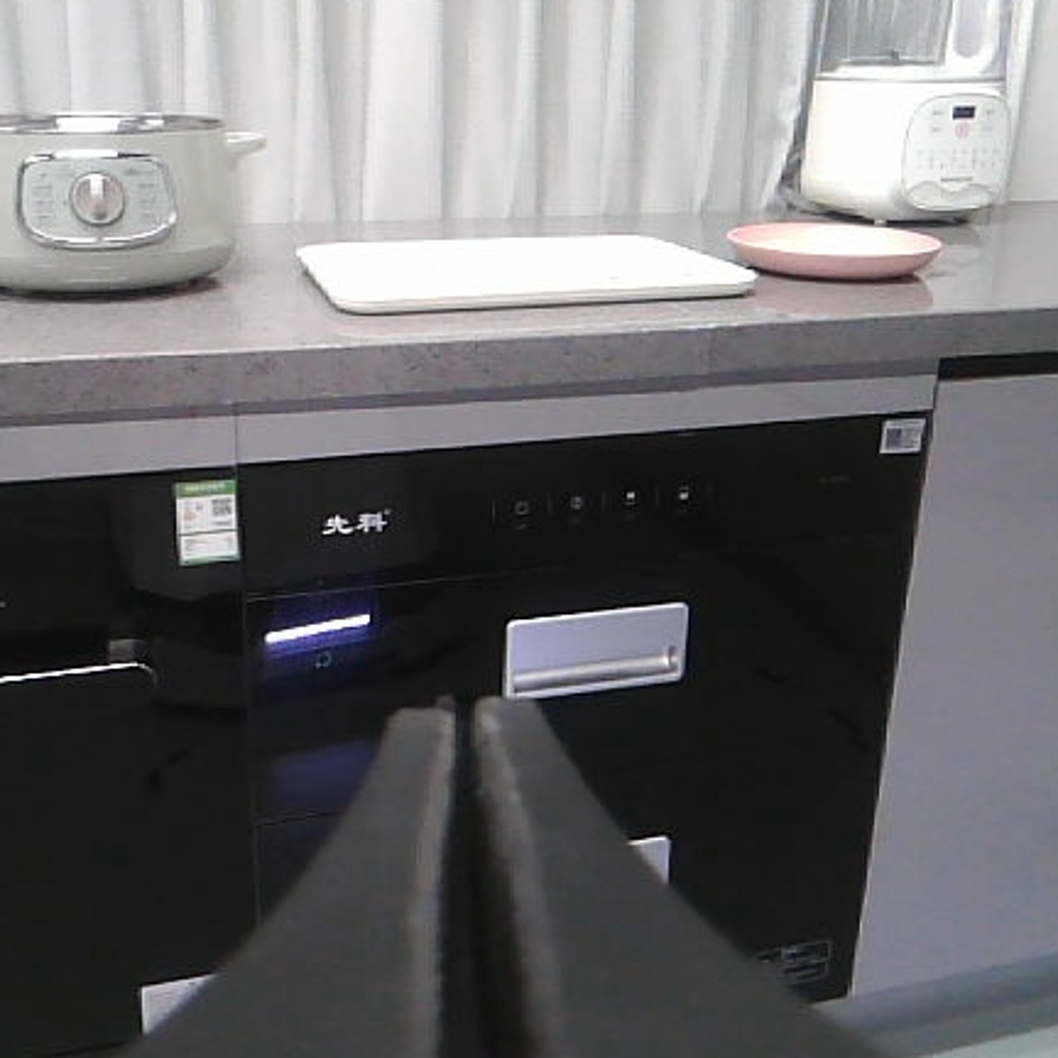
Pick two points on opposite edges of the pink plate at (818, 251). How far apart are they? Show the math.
Real size ~ 17.7 cm
Edges: (738, 251), (939, 251)
Size in pixels = 939 - 738 = 201 px
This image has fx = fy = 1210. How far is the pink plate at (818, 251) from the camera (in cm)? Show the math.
Distance = focal length * real size / size in pixels = 1210 * 17.7 / 201 = 106.6 cm
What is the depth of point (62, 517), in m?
0.87
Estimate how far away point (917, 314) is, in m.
0.99
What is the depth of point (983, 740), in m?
1.18
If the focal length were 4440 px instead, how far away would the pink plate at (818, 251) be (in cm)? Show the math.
Distance = focal length * real size / size in pixels = 4440 * 17.7 / 201 = 391.0 cm
